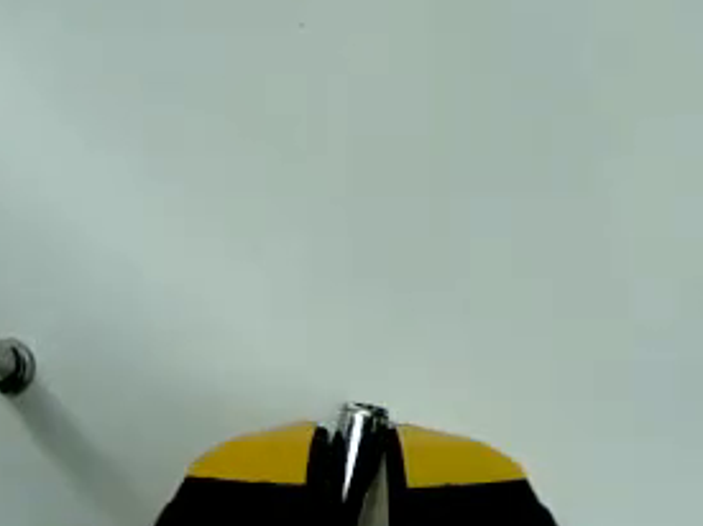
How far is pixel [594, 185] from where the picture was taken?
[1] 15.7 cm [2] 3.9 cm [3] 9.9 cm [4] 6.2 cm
[1]
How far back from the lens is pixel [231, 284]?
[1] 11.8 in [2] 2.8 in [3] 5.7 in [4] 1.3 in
[3]
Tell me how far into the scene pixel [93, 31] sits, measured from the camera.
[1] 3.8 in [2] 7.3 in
[2]
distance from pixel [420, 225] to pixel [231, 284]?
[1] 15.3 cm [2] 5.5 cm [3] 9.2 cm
[2]
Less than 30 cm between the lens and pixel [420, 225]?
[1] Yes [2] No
[1]
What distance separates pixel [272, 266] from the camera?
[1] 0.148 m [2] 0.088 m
[1]
